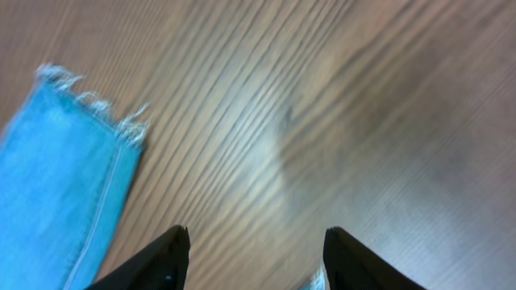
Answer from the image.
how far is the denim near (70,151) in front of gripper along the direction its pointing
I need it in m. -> 0.153 m
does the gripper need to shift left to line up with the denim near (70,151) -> yes
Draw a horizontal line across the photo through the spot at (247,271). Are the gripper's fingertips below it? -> no
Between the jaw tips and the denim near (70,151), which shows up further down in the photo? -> the jaw tips
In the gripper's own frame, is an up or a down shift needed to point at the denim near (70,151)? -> down
